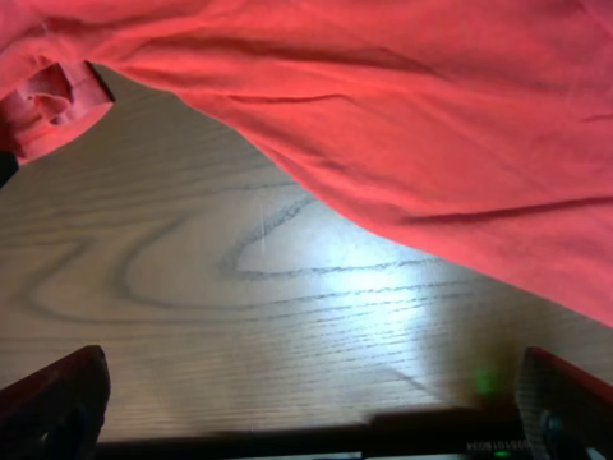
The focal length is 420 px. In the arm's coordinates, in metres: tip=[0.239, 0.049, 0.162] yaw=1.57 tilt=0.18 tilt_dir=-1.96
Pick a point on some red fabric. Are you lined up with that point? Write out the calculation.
Red fabric: at (497, 125)
Where the gripper would land: (360, 186)
Offset right in the picture ≈ 0.075 m
Offset up in the picture ≈ 0.040 m
Picture right, in the arm's axes = (cos(yaw), sin(yaw)) = (cos(1.57), sin(1.57)) = (0.001, 1.000)
Picture up, in the arm's axes = (-sin(yaw), cos(yaw)) = (-1.000, 0.001)
Move = offset right × picture right + offset up × picture up = 0.075 × (0.001, 1.000) + 0.040 × (-1.000, 0.001) = (-0.040, 0.075) m
Target = tip + move = (0.239, 0.049) + (-0.040, 0.075) = (0.199, 0.124) m
Length of the move = √((-0.040)² + 0.075²) = 0.085 m
Lined up (within 0.02 m)? 0.085 ≥ 0.02, so no
